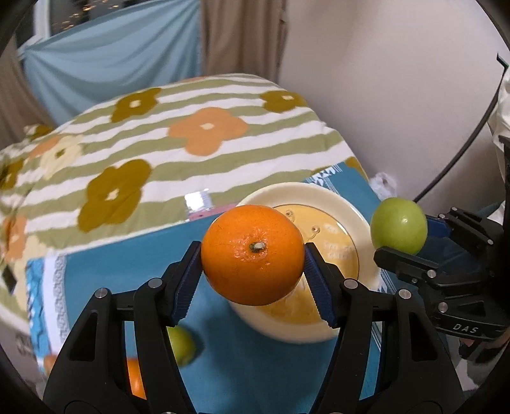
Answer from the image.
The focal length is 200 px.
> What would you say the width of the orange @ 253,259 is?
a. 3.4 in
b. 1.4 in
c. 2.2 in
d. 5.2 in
c
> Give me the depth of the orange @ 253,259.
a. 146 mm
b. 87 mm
b
